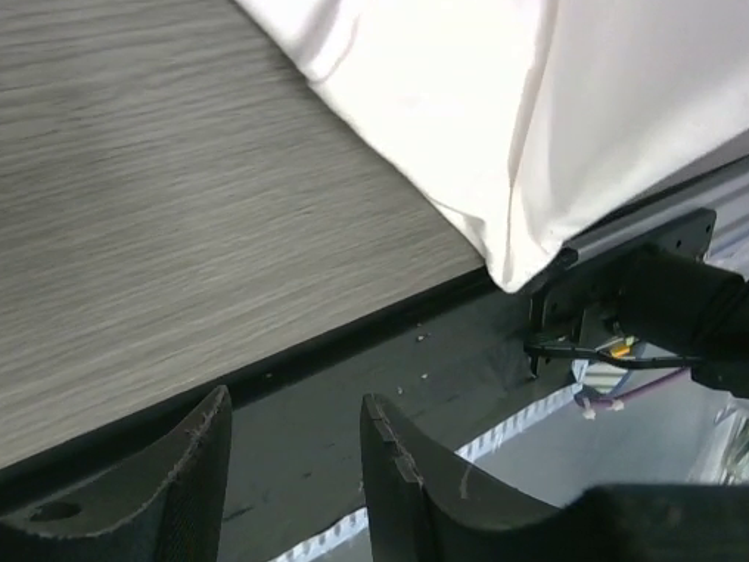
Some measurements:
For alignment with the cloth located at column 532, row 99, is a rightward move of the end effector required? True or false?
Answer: true
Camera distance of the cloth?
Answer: 29.6 cm
